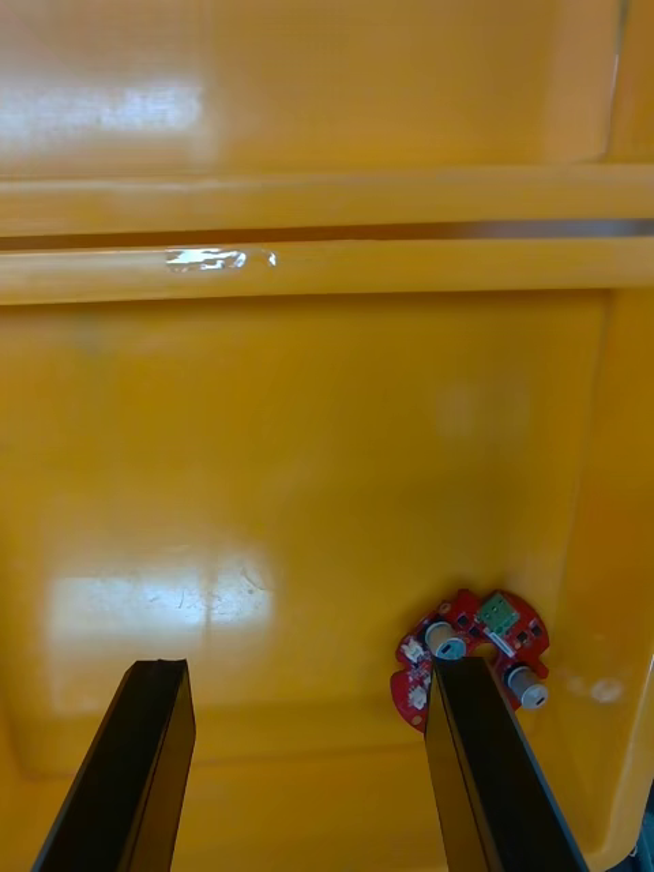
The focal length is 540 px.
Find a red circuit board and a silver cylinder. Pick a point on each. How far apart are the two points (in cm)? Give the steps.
Red circuit board: pixel (514, 628), depth: about 28.2 cm
Silver cylinder: pixel (442, 641), depth: about 25.8 cm
Offset in the image plane: about 4.4 cm
Depth offset = 28.2 - 25.8 = 2.4 cm
Total distance = sqrt(offset in the image plane^2 + depth offset^2) = sqrt(4.4^2 + 2.4^2) = 5.0 cm
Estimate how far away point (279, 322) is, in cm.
22.3
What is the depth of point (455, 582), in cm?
27.6
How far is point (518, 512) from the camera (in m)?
0.27
